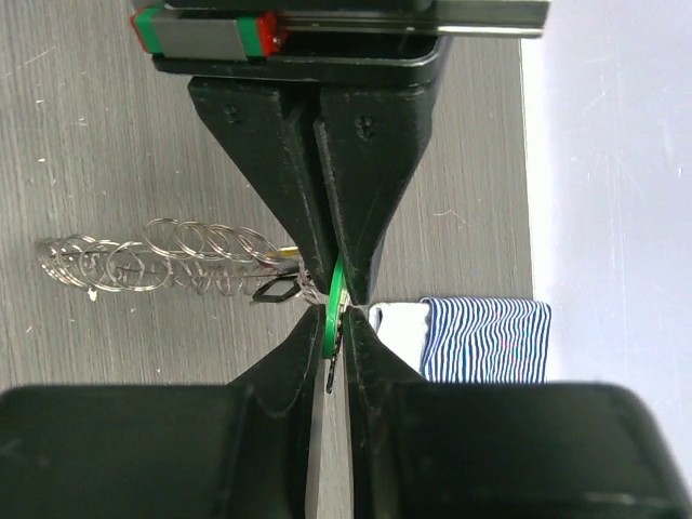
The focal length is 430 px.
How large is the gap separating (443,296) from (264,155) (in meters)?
0.388

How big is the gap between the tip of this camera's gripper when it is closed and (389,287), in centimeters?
26.8

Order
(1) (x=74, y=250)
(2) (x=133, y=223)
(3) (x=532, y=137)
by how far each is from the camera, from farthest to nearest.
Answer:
(3) (x=532, y=137)
(2) (x=133, y=223)
(1) (x=74, y=250)

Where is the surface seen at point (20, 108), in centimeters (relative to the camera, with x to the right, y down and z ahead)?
(-18.5, -9.0, 24.3)

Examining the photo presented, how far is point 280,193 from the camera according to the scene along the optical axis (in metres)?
0.108

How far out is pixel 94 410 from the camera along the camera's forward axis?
0.109 feet

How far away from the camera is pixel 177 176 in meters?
0.296

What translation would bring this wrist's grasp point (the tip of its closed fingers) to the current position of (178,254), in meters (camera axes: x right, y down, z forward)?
(-0.109, -0.025, 0.144)

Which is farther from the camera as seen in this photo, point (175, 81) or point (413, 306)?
point (413, 306)

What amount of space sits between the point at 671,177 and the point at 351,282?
49.9cm

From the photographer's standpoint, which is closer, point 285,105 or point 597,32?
point 285,105

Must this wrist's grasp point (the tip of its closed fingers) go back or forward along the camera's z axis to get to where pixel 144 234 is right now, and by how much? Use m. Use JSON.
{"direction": "forward", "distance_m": 0.132}

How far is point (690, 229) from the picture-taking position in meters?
0.451

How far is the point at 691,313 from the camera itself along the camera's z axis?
45.8cm

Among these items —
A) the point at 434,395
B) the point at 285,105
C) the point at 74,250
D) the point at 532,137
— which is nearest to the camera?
the point at 434,395

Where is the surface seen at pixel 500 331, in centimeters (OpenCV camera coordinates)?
(18.9, 7.9, 50.2)

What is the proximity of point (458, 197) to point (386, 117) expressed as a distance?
0.416 metres

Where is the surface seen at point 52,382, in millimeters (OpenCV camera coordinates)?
(-172, 71, 251)

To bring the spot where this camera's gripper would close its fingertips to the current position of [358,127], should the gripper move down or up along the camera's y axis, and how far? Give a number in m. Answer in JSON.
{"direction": "up", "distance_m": 0.045}

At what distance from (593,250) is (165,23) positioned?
0.571 meters

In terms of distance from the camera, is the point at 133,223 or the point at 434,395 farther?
the point at 133,223

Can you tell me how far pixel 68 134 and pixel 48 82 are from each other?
0.031m

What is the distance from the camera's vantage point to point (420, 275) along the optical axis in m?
0.438

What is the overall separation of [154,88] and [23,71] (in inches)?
2.83

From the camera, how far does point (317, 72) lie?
0.079 m

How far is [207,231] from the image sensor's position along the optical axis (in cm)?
30.6

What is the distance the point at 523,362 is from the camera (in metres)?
0.531
